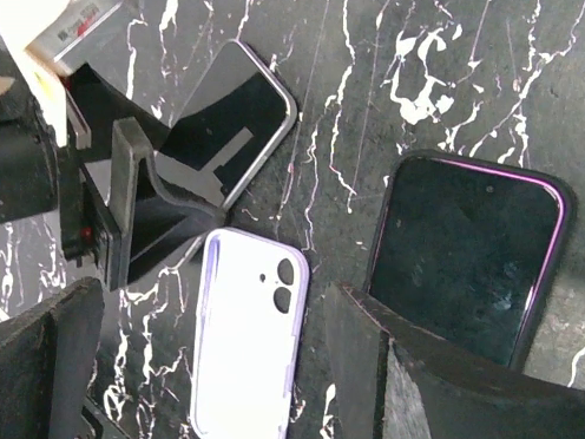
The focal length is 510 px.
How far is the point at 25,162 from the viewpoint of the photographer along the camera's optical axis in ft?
0.71

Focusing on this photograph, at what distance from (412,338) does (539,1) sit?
0.569 feet

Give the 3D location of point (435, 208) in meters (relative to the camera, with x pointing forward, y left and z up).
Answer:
(0.233, -0.062, 0.005)

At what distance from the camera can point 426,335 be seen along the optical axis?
0.333 feet

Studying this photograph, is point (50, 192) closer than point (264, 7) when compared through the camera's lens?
Yes

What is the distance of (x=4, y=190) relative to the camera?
0.22 m

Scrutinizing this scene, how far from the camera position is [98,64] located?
395mm

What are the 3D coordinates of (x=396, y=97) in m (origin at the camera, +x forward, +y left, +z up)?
(0.251, -0.049, 0.058)

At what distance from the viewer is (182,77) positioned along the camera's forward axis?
338mm

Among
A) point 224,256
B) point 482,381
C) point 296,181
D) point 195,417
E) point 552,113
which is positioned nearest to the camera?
point 482,381

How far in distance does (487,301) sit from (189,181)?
194 millimetres

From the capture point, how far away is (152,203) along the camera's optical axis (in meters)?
0.25

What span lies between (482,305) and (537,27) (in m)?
0.11

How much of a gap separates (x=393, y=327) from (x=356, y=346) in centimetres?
1.1

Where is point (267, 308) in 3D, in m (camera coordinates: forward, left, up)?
(0.313, 0.016, -0.054)

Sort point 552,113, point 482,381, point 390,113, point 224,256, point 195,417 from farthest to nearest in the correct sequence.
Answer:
point 195,417 → point 224,256 → point 390,113 → point 552,113 → point 482,381

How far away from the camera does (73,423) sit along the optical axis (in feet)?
0.38

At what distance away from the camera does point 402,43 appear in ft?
0.81

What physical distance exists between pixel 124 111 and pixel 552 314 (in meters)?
0.25

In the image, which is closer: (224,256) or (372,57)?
(372,57)

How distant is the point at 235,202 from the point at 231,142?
38 mm

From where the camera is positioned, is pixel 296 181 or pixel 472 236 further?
pixel 296 181

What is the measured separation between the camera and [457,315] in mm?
233
